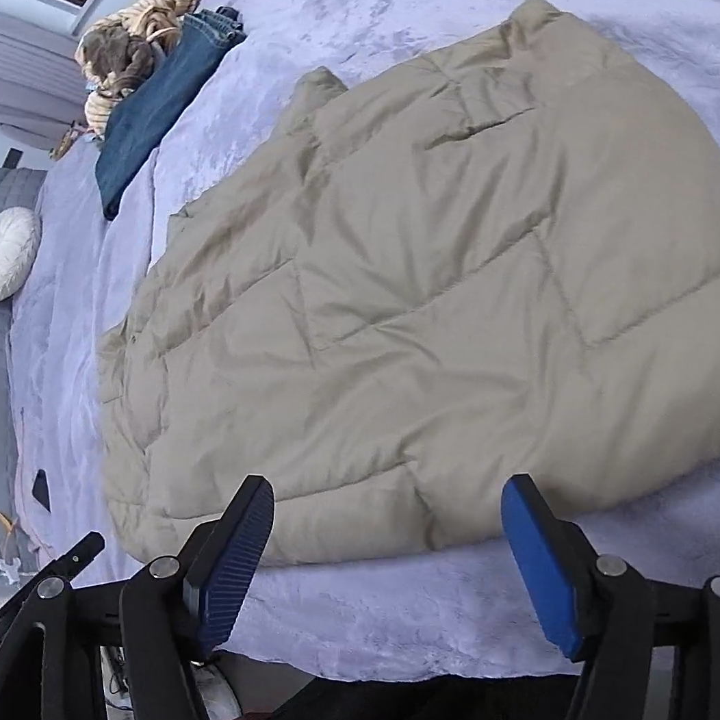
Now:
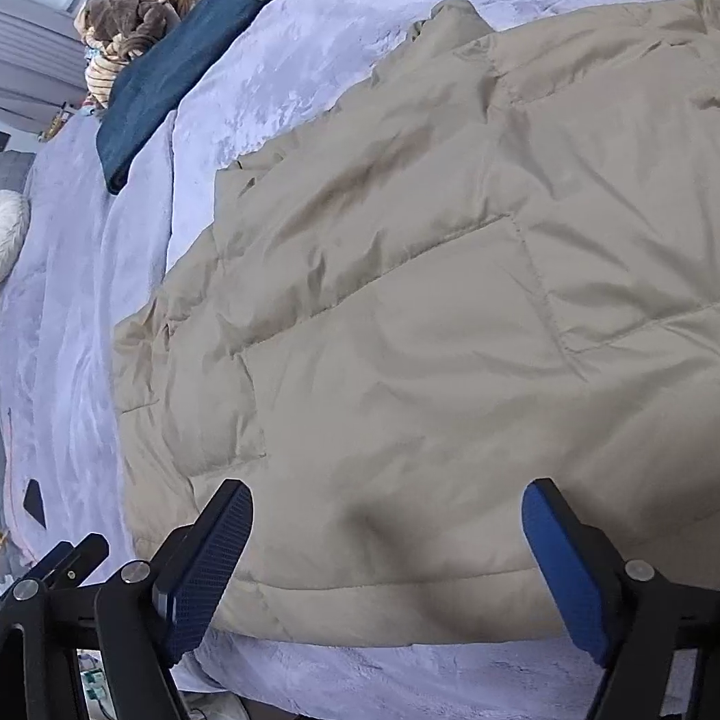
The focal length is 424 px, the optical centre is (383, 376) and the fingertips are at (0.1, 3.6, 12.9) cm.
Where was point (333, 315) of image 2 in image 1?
[207, 330]
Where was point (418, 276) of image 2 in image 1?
[246, 302]
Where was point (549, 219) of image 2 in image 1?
[307, 260]
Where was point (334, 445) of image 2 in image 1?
[198, 414]
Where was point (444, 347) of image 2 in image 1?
[251, 349]
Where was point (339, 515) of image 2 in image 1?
[198, 459]
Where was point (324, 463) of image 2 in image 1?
[191, 426]
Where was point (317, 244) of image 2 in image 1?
[202, 282]
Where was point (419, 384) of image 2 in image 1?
[236, 374]
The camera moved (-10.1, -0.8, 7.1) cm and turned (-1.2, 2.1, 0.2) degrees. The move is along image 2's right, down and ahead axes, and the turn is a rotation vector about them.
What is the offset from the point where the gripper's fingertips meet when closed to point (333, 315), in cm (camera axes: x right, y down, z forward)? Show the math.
In image 1: (207, 330)
Lens distortion: too large to triangulate
Estimated depth ≈ 17.3 cm
Right of the camera = (x − centre x) × depth ÷ focal length = (333 − 383) × 17.3 ÷ 424 = -2.0 cm
Down from the camera = (y − centre y) × depth ÷ focal length = (315 − 376) × 17.3 ÷ 424 = -2.5 cm
Offset = (right, down, depth) − fingertips = (-2.0, -2.5, 17.3) − (0.1, 3.6, 12.9) = (-2.1, -6.1, 4.4) cm
Between the fingers? no
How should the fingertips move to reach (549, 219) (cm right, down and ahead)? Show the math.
In image 1: (307, 260)
Lens distortion: too large to triangulate
Estimated depth ≈ 13.0 cm
Right of the camera ≈ 5.7 cm
Down from the camera ≈ -5.4 cm
Offset = (right, down, depth) − fingertips = (5.7, -5.4, 13.0) − (0.1, 3.6, 12.9) = (5.6, -9.0, 0.1) cm
Between the fingers? no
